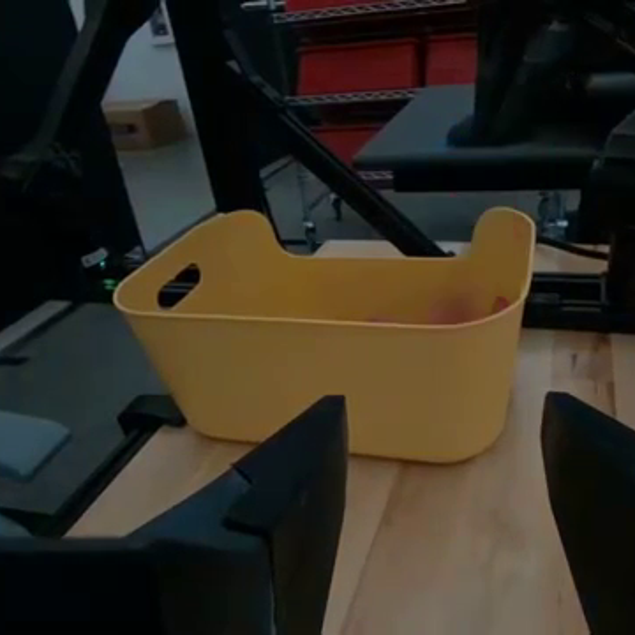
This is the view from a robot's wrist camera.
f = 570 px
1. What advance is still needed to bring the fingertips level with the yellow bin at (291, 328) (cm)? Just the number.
20.9
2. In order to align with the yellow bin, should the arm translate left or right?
left
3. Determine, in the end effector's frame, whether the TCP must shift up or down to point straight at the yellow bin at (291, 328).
down
